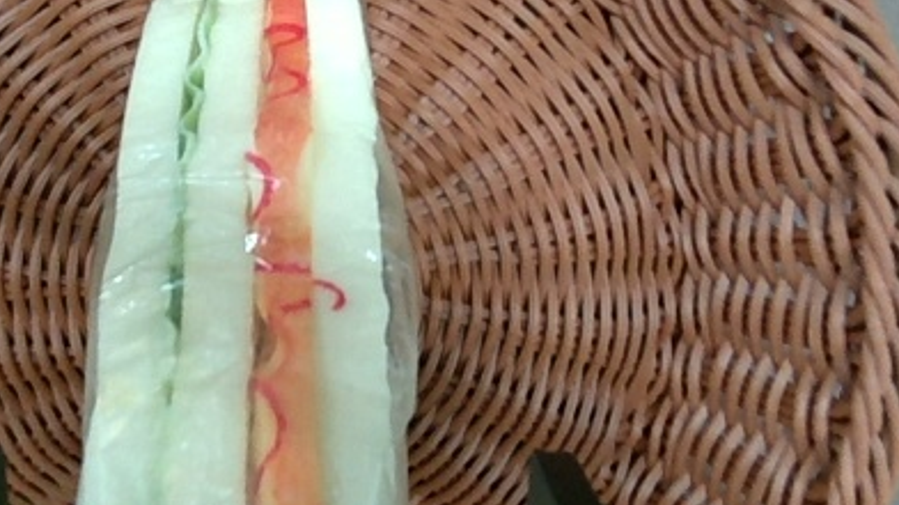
Prompt: Between the basket at column 682, row 196 and the image centre, which has the smaller pixel x-coordinate, the object or the centre?
Response: The centre.

Prompt: If the camera rolled a half turn around its lens axis, which side of the image would the basket at column 682, row 196 be on, left or right?
Response: Left.

